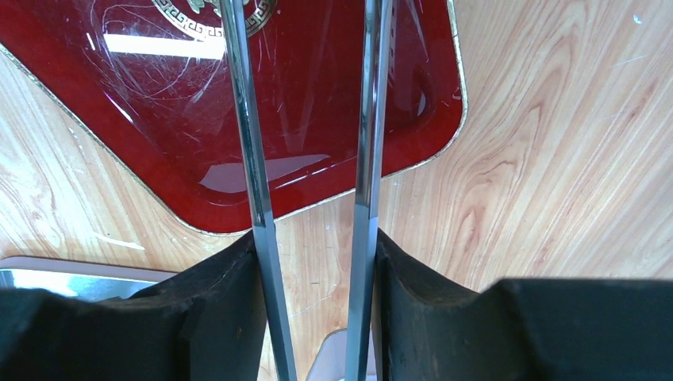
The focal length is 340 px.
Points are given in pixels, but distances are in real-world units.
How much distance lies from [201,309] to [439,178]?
0.615ft

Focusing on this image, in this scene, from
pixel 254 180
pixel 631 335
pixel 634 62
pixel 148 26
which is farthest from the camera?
pixel 634 62

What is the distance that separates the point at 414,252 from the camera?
10.64 inches

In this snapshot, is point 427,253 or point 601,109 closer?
point 601,109

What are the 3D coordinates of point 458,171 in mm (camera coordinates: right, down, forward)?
(82, -11, 222)

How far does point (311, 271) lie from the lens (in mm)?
268

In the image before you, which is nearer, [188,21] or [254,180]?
[254,180]

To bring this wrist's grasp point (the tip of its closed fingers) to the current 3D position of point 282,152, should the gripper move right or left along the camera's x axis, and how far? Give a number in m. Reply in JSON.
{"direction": "left", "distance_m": 0.023}

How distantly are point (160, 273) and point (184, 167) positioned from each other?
100mm

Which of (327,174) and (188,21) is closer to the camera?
(188,21)

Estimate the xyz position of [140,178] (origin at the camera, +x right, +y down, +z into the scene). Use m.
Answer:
(-0.103, -0.005, 0.181)

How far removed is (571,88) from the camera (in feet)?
0.63

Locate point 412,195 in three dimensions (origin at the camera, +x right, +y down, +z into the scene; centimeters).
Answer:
(5.3, 0.5, 23.0)

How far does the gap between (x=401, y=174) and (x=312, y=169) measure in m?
0.06

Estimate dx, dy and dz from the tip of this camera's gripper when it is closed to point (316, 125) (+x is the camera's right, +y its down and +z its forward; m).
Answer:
(-0.003, -0.052, 0.035)

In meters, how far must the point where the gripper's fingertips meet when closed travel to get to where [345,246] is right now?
0.11

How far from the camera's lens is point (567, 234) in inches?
11.04

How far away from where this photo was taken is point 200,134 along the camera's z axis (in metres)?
0.18

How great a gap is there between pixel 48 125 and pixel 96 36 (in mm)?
58

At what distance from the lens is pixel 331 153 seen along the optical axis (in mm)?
197

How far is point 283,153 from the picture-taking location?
0.19 metres

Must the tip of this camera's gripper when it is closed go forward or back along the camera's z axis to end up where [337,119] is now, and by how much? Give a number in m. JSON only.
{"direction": "forward", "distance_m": 0.034}

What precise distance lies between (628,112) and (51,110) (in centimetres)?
32.4

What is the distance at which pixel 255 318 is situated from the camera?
0.11 m

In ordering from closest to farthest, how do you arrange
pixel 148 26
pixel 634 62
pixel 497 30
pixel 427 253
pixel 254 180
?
pixel 254 180 → pixel 148 26 → pixel 497 30 → pixel 634 62 → pixel 427 253

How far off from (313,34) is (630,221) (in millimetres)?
302

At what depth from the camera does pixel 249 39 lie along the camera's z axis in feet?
0.50
